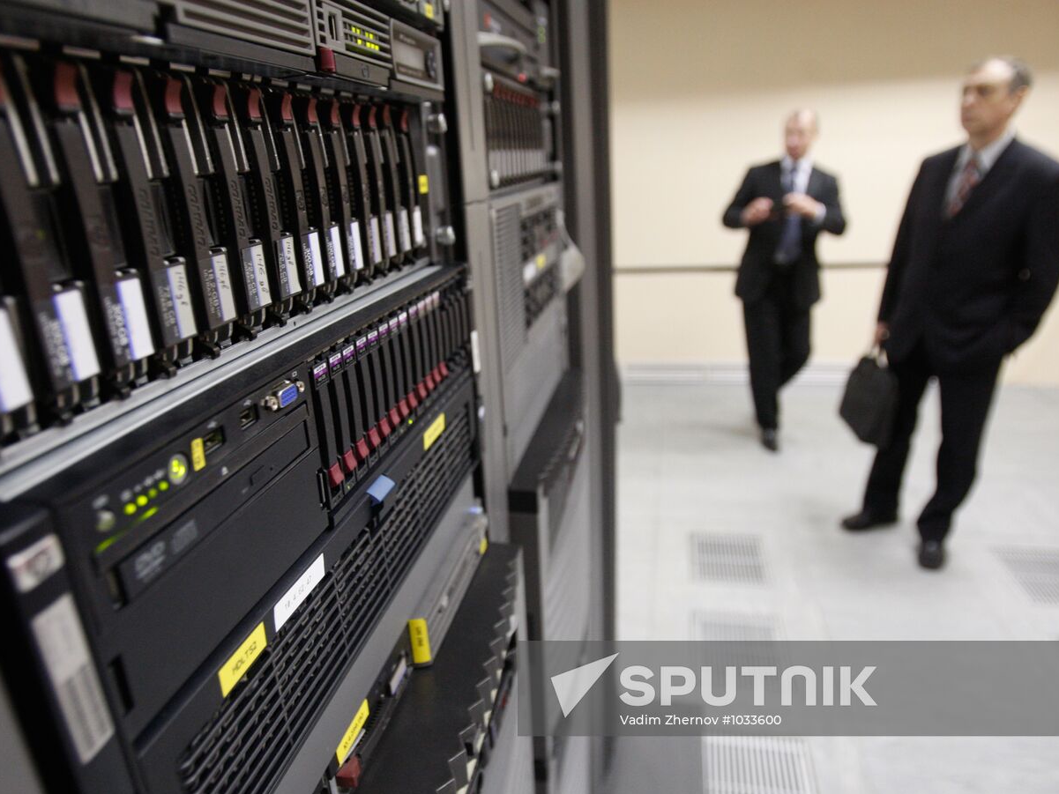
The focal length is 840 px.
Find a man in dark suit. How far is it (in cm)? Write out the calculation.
Position in the image: (965, 290)
Endpoints: (921, 564), (1020, 64)
Size in pixels = √((1020 - 921)² + (564 - 64)²) = 510 px
Physical size ≈ 171.4 cm
Depth = focal length · physical size / size in pixels = 840 · 171.4 / 510 = 282.3 cm
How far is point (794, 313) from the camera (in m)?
4.15
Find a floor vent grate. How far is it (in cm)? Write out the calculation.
Position in the image: (759, 781)
Endpoints: (704, 769), (816, 790)
Size in pixels = √((816 - 704)² + (790 - 769)²) = 114 px
Physical size ≈ 32.0 cm
Depth = focal length · physical size / size in pixels = 840 · 32.0 / 114 = 235.8 cm
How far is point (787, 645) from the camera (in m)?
2.83
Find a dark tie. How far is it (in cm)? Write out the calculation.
Position in the image: (788, 226)
Endpoints: (787, 264), (792, 163)
Size in pixels = √((792 - 787)² + (264 - 163)²) = 101 px
Physical size ≈ 47.7 cm
Depth = focal length · physical size / size in pixels = 840 · 47.7 / 101 = 396.7 cm
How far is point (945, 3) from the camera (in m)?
4.45
